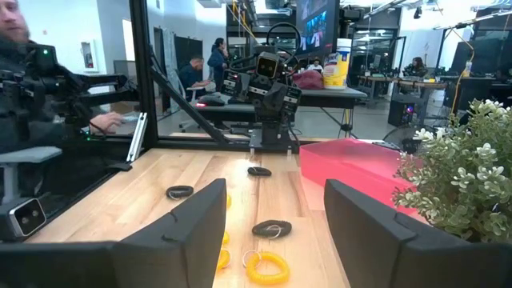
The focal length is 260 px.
**Is the list [the potted plant at column 458, row 171, the black keychain at column 273, row 229] already sorted by image x from smallest to largest, with x growing rightward? Format: JSON**
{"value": "no"}

**To focus on the black keychain at column 273, row 229 instead of the potted plant at column 458, row 171, should a photographer set the lens farther or nearer? Format: JSON**
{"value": "farther"}

**Does a rightward nudge carry the potted plant at column 458, row 171 toward the centre or away from the centre of the image? Format: JSON**
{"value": "away from the centre"}

**Sorting the orange spring keychain at column 253, row 262 and the potted plant at column 458, row 171 by pixel row counted from the top, largest first, which ends up first in the list: the potted plant at column 458, row 171 or the orange spring keychain at column 253, row 262? Format: JSON**
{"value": "the orange spring keychain"}

**With y measured upward from the image's bottom edge, which of the potted plant at column 458, row 171 or the black keychain at column 273, row 229 comes first when sorting by y ascending? Format: JSON**
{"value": "the black keychain"}

